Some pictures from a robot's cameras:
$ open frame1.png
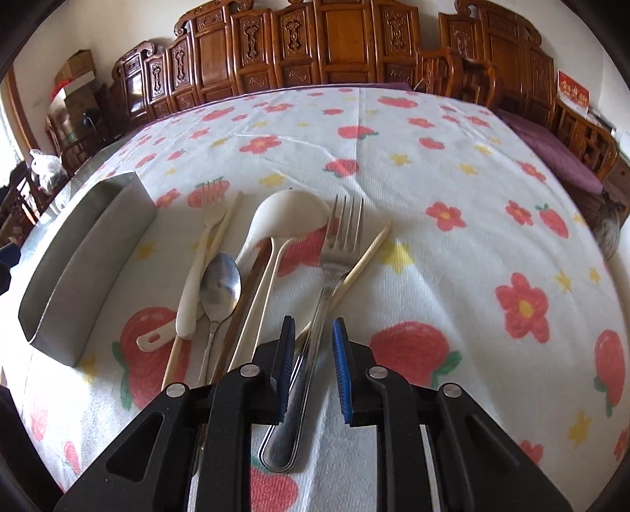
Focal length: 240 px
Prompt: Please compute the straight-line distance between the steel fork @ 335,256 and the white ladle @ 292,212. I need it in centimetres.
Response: approx. 4.1 centimeters

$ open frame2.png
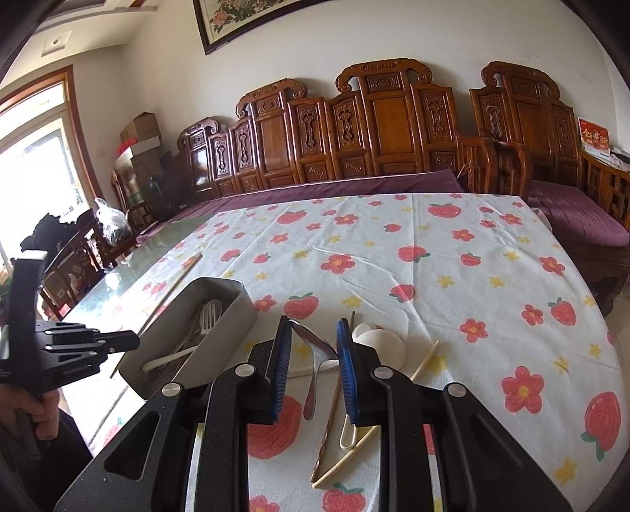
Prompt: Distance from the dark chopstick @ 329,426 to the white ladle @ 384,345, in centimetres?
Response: approx. 9.7 centimeters

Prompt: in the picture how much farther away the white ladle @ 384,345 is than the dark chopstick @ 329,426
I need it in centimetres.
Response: approx. 4.0 centimeters

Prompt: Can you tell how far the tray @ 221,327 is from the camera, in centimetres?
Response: approx. 27.0 centimeters

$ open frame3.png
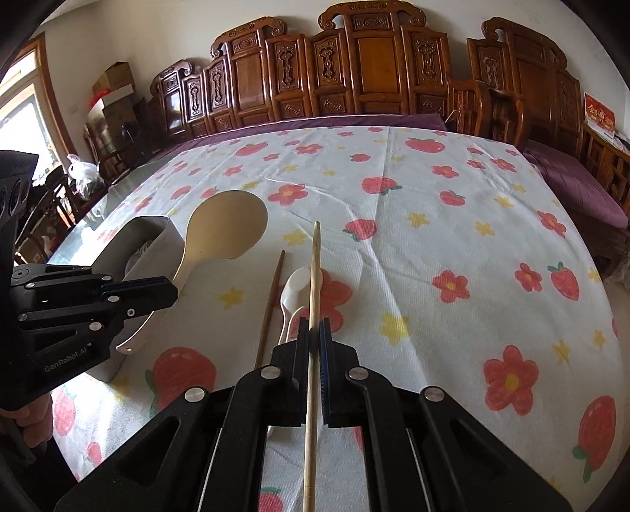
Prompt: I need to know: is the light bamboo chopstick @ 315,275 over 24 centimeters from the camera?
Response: no

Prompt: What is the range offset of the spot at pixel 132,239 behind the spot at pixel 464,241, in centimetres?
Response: approx. 6.8 centimeters

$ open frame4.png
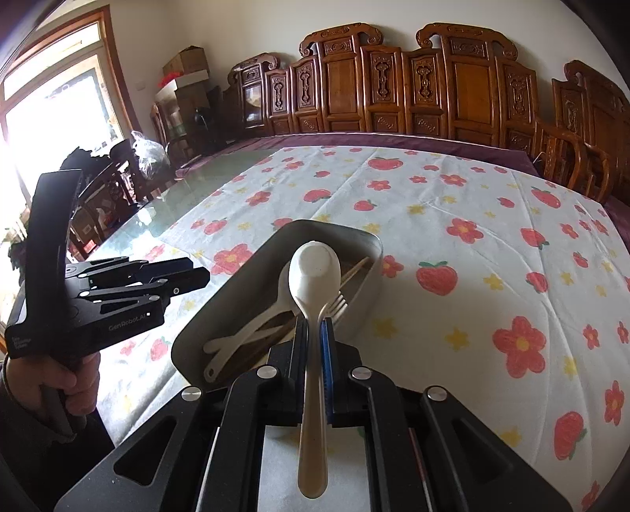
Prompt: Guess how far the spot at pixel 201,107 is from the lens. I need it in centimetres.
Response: approx. 141.7 centimeters

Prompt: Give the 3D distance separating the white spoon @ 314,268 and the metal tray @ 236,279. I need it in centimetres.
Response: approx. 12.8 centimeters

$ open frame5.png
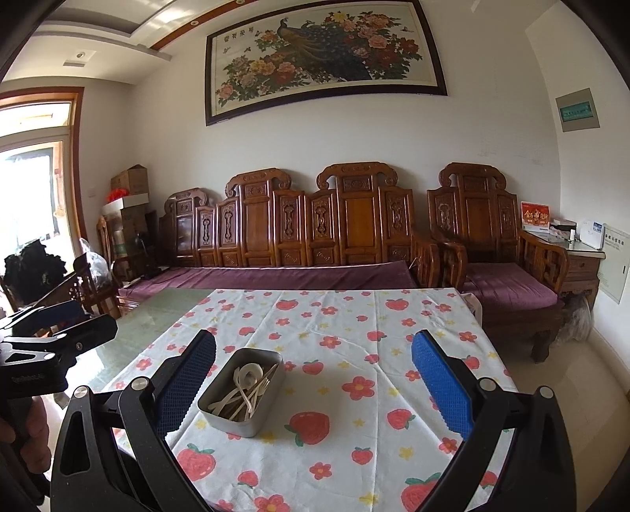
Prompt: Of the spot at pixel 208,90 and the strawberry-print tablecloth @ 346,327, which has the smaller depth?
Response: the strawberry-print tablecloth @ 346,327

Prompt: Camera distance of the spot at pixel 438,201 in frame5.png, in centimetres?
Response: approx. 135.9 centimeters

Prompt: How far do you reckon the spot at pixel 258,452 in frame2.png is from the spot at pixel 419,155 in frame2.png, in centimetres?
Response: approx. 127.7 centimeters

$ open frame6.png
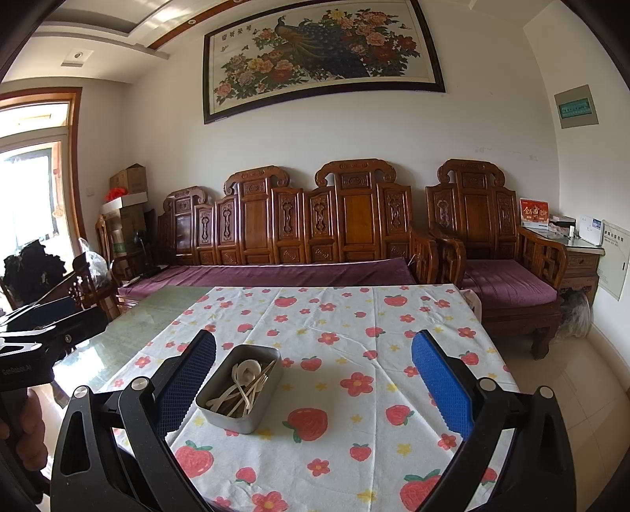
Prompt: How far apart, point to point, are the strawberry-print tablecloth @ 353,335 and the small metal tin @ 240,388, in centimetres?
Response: approx. 32.7 centimeters

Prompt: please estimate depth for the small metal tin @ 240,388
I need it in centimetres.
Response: approx. 44.2 centimeters

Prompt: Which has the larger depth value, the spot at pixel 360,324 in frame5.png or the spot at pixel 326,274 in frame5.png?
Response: the spot at pixel 326,274 in frame5.png

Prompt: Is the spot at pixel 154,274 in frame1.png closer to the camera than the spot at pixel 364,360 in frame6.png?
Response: yes

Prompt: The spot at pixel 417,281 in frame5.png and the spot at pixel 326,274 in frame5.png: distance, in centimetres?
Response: approx. 51.3 centimeters

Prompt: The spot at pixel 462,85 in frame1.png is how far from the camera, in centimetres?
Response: approx. 41.2 centimeters

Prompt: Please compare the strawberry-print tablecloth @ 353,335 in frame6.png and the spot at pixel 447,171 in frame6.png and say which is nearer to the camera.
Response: the strawberry-print tablecloth @ 353,335 in frame6.png

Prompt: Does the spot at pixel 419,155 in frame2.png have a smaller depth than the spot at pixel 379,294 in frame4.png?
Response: no

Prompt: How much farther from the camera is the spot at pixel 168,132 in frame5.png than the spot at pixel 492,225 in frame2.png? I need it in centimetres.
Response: 129.1 centimeters

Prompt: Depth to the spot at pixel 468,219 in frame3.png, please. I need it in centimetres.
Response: approx. 23.5 centimeters

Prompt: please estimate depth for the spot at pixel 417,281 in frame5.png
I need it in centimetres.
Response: approx. 119.0 centimeters

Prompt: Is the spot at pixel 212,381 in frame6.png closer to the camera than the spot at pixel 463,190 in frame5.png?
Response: yes

